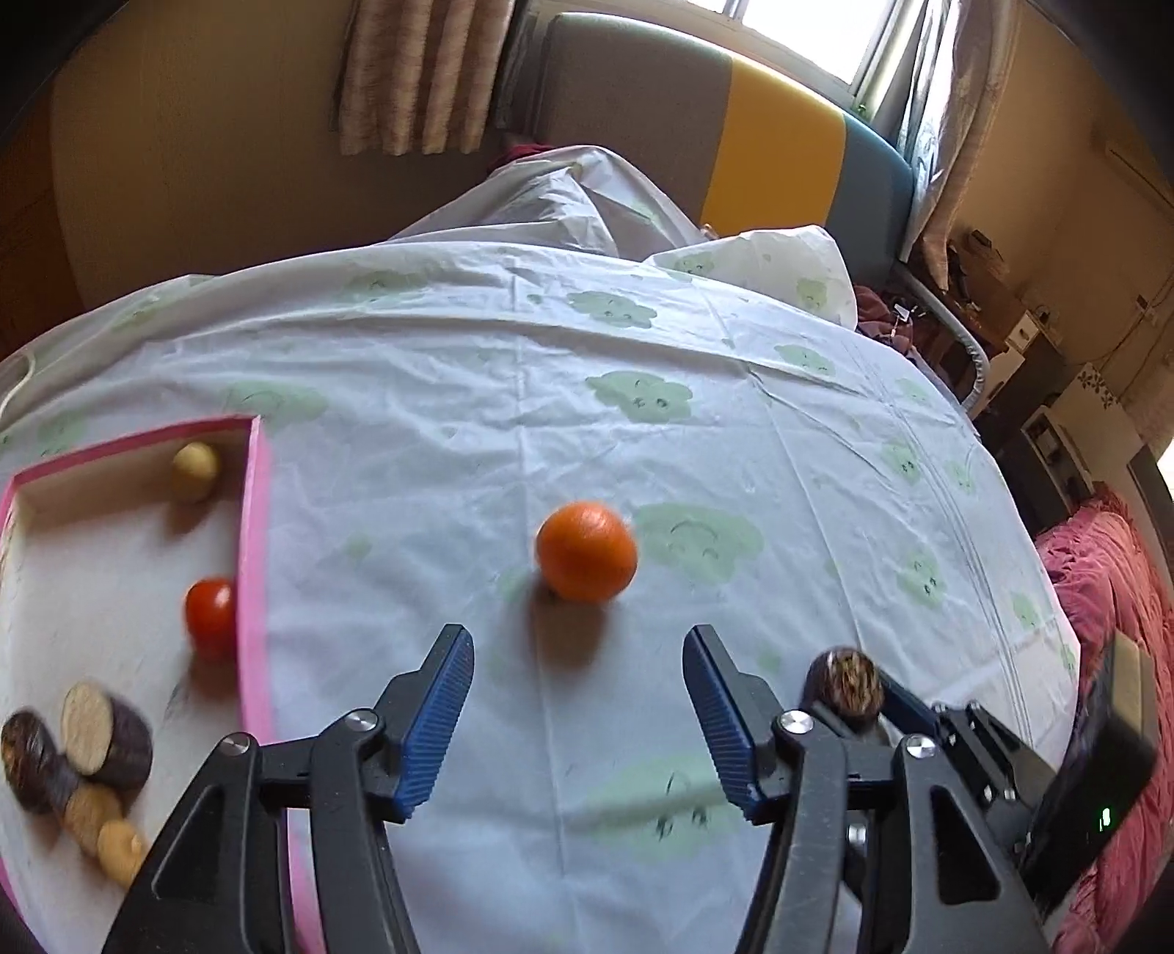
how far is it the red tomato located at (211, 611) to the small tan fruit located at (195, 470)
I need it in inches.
2.8 inches.
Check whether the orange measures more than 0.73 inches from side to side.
Yes.
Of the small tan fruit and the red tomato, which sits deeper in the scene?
The small tan fruit.
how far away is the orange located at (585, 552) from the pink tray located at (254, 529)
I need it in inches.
5.0 inches.
